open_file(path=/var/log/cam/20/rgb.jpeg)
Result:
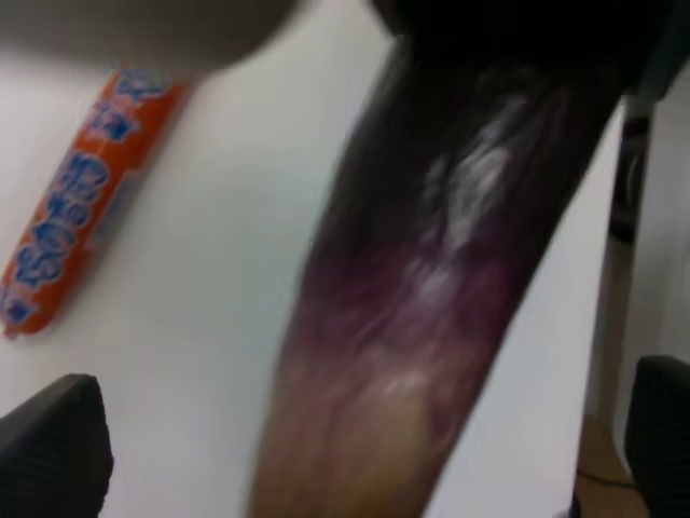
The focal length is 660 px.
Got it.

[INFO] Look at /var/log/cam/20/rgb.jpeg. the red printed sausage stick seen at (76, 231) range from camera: 0.273m.
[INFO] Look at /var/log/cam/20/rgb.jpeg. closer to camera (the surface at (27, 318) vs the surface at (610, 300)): The surface at (27, 318).
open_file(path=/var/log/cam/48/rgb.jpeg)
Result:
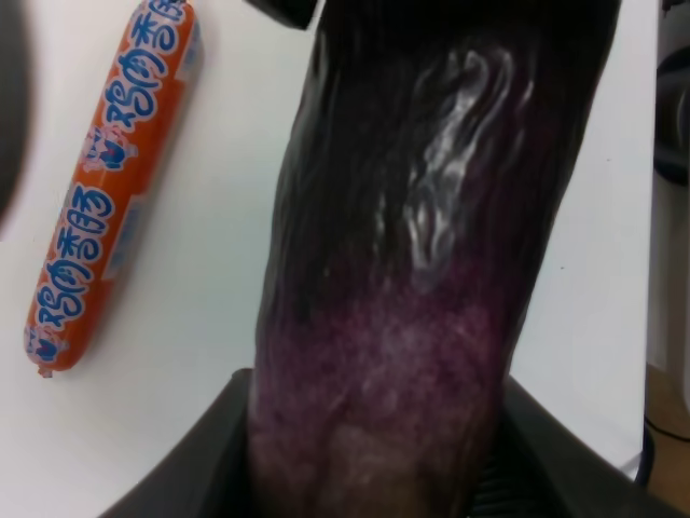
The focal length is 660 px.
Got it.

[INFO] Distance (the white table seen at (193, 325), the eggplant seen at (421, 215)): 0.235m.
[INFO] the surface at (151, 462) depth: 0.309m.
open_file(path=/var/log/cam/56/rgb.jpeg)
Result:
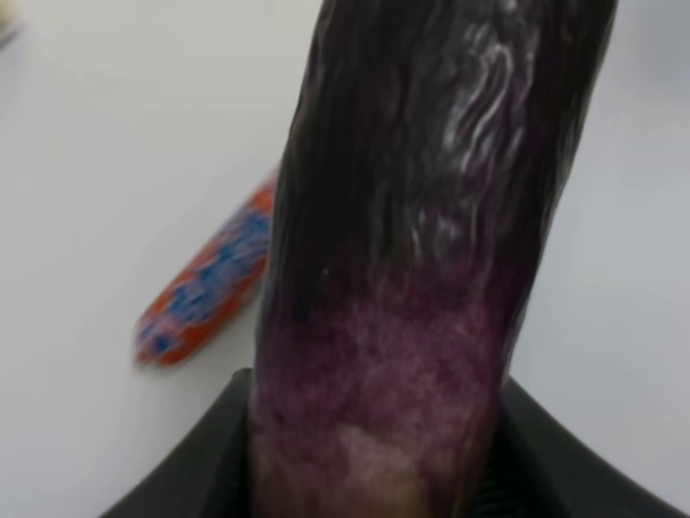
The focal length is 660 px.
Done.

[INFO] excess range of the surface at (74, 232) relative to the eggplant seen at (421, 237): 0.229m.
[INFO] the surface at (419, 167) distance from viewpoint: 0.076m.
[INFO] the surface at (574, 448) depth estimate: 0.088m.
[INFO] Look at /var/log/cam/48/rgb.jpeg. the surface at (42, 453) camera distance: 0.314m.
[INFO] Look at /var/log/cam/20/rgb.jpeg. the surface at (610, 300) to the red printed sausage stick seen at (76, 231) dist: 0.509m.
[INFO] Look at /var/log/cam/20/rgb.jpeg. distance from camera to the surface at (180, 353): 0.304m.
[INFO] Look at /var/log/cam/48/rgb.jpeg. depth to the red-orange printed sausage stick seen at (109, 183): 0.255m.
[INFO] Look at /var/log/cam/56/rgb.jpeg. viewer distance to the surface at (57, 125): 0.305m.
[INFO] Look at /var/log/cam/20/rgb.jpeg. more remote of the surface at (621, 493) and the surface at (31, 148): The surface at (621, 493).
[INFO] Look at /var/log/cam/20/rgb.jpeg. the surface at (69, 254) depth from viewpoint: 0.276m.
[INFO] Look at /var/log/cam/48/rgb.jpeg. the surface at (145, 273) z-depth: 0.291m.
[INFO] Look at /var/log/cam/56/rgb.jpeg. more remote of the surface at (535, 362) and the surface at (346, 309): The surface at (535, 362).
